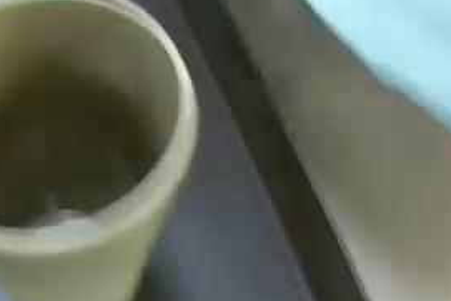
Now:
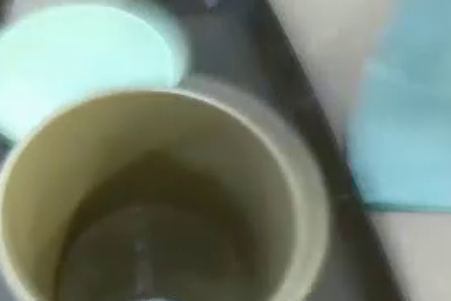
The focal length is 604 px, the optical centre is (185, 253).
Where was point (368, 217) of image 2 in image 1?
[279, 116]
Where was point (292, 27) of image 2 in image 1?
out of view
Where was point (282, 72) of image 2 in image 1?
out of view
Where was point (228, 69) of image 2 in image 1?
out of view
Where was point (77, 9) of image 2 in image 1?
out of view
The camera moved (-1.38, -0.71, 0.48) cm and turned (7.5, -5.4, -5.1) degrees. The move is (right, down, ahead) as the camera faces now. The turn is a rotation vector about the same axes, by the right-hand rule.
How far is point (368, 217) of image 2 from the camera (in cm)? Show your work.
Match in image 1: (279, 116)
Lens distortion: too large to triangulate
Depth by eye ≈ 32.6 cm
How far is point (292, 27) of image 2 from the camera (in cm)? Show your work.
Match in image 1: out of view, so can't triangulate
Depth by eye ≈ 41.6 cm
